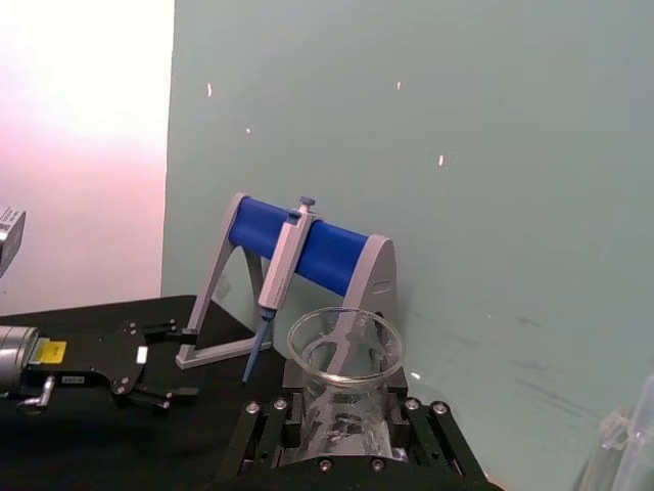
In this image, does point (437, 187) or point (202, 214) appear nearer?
point (437, 187)

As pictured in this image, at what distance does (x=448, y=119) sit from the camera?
0.443 metres

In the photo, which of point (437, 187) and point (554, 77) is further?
point (437, 187)

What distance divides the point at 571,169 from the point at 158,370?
57.9cm

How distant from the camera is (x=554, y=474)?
0.374 metres

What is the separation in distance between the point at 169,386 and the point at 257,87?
52.1 cm

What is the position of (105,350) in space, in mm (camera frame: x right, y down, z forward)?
(-210, 100, 383)

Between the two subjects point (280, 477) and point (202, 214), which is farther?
point (202, 214)

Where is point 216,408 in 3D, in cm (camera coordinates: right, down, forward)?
(-14.2, 21.4, 52.6)

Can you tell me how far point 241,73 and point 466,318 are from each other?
0.610 meters

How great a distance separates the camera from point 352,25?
1.789ft

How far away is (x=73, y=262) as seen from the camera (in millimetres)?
990

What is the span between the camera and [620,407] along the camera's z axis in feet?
1.083

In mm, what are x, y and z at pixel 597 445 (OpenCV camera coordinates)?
(235, 172, 344)

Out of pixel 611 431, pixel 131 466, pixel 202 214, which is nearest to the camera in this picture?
pixel 611 431

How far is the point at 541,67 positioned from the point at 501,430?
35.8 cm

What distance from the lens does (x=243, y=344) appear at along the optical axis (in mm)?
687

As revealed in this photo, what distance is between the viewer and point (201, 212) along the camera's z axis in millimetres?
920

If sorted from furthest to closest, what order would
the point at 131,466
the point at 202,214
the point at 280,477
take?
the point at 202,214 > the point at 131,466 > the point at 280,477

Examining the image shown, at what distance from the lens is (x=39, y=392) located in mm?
358

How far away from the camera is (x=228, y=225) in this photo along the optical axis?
598 millimetres

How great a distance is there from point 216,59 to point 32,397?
713 mm

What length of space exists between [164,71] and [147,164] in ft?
0.766
